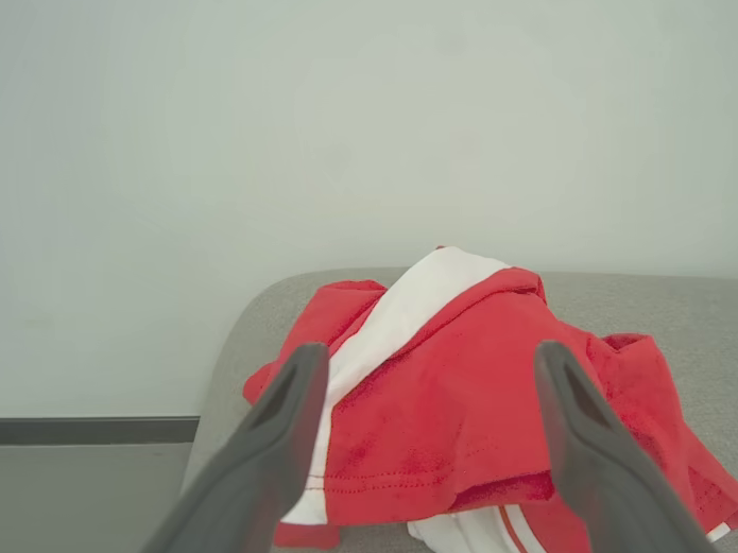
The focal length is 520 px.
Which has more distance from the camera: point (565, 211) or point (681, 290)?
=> point (565, 211)
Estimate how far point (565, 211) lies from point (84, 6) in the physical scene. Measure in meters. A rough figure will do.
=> around 0.47 meters
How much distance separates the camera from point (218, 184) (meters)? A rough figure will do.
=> around 0.53 meters
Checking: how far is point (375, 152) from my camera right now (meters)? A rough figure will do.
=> around 0.51 meters
